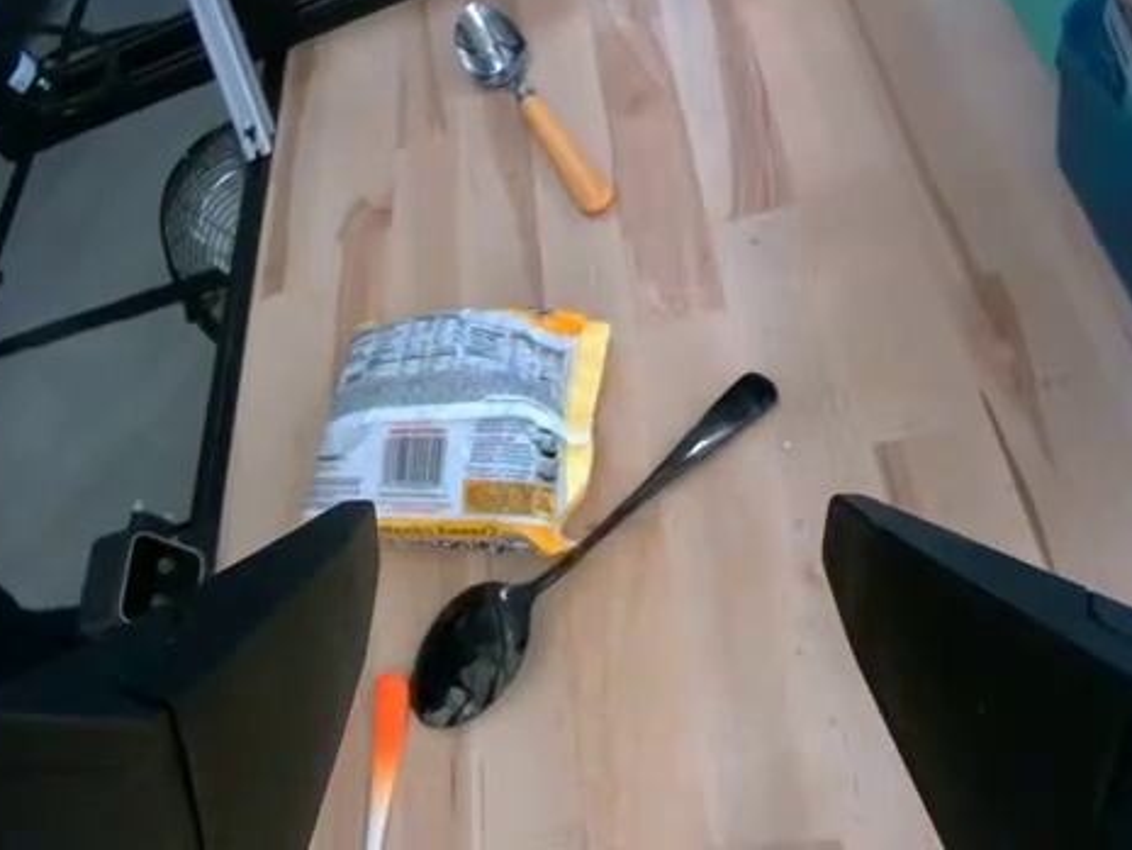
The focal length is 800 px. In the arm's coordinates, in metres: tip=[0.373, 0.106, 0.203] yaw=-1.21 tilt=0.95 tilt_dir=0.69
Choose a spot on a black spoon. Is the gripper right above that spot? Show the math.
Black spoon: at (480, 632)
Where the gripper would land: (817, 732)
Error right in the picture: about -0.123 m
Error up in the picture: about 0.042 m
Picture right, in the arm's axes = (cos(yaw), sin(yaw)) = (cos(-1.21), sin(-1.21)) = (0.353, -0.936)
Picture up, in the arm's axes = (-sin(yaw), cos(yaw)) = (0.936, 0.353)
Move = error right * picture right + error up * picture up = -0.123 * (0.353, -0.936) + 0.042 * (0.936, 0.353) = (-0.004, 0.130) m
Target = tip + move = (0.373, 0.106) + (-0.004, 0.130) = (0.369, 0.236) m
Distance to move = sqrt((-0.004)^2 + 0.130^2) = 0.130 m
Lined up (within 0.02 m)? 0.130 >= 0.02, so no
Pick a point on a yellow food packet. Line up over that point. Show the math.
Yellow food packet: at (468, 386)
Where the gripper would land: (817, 732)
Error right in the picture: about -0.117 m
Error up in the picture: about 0.139 m
Picture right, in the arm's axes = (cos(yaw), sin(yaw)) = (cos(-1.21), sin(-1.21)) = (0.353, -0.936)
Picture up, in the arm's axes = (-sin(yaw), cos(yaw)) = (0.936, 0.353)
Move = error right * picture right + error up * picture up = -0.117 * (0.353, -0.936) + 0.139 * (0.936, 0.353) = (0.089, 0.159) m
Target = tip + move = (0.373, 0.106) + (0.089, 0.159) = (0.462, 0.265) m
Distance to move = sqrt(0.089^2 + 0.159^2) = 0.182 m
Lined up already (within 0.02 m)? 0.182 >= 0.02, so no
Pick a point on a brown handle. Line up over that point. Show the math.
Brown handle: at (587, 183)
Where the gripper would land: (817, 732)
Error right in the picture: about -0.073 m
Error up in the picture: about 0.273 m
Picture right, in the arm's axes = (cos(yaw), sin(yaw)) = (cos(-1.21), sin(-1.21)) = (0.353, -0.936)
Picture up, in the arm's axes = (-sin(yaw), cos(yaw)) = (0.936, 0.353)
Move = error right * picture right + error up * picture up = -0.073 * (0.353, -0.936) + 0.273 * (0.936, 0.353) = (0.230, 0.165) m
Target = tip + move = (0.373, 0.106) + (0.230, 0.165) = (0.603, 0.271) m
Distance to move = sqrt(0.230^2 + 0.165^2) = 0.283 m
Lined up already (within 0.02 m)? 0.283 >= 0.02, so no
